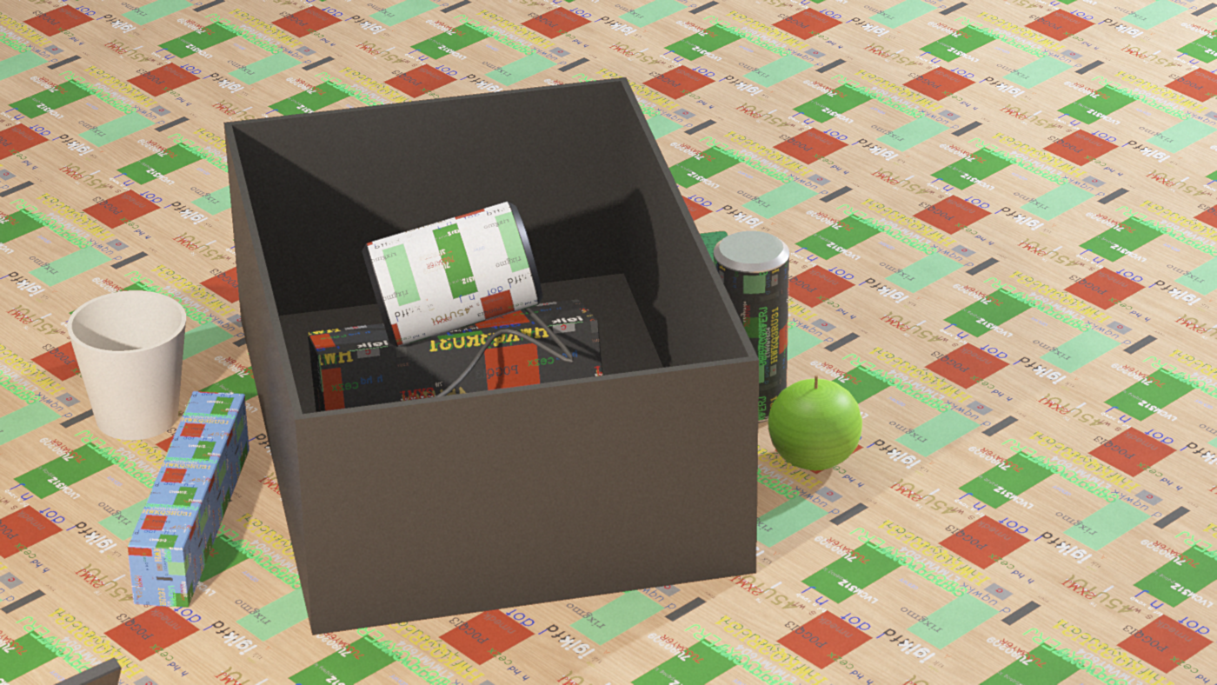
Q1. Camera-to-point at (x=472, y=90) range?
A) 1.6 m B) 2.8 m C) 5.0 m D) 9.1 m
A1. B) 2.8 m

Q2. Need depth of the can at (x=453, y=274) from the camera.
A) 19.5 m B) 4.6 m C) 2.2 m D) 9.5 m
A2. C) 2.2 m

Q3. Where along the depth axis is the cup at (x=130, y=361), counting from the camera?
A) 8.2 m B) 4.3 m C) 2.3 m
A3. C) 2.3 m

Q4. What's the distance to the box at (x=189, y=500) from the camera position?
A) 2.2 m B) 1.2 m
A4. A) 2.2 m

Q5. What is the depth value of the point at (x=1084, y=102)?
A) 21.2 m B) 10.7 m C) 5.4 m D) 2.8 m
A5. D) 2.8 m

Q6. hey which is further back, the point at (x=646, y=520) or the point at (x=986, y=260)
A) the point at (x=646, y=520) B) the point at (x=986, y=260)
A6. B) the point at (x=986, y=260)

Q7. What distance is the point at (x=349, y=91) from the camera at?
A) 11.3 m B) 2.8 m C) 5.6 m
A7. B) 2.8 m

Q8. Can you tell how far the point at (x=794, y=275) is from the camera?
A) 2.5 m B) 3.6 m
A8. A) 2.5 m

